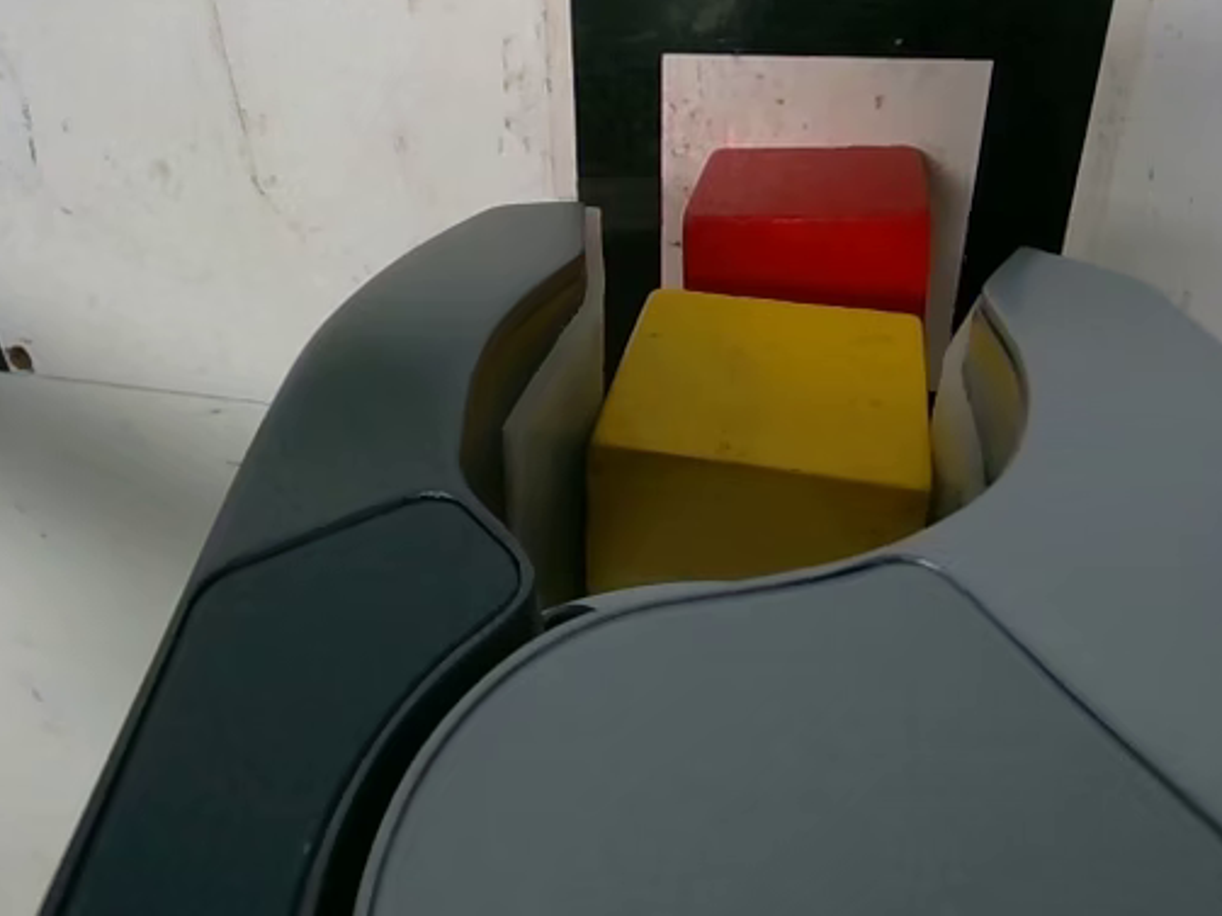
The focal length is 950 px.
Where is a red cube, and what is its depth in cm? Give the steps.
Pixel: (815, 224)
Endpoints: (686, 213), (929, 232)
Apparent span = sqrt((929 - 686)**2 + (232 - 213)**2) = 244 px
True span ~ 3.9 cm
Distance = focal length * true span / apparent span = 950 * 3.9 / 244 = 15.2 cm
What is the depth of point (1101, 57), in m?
0.17
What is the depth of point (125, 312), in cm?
25.0
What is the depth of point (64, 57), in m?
0.22
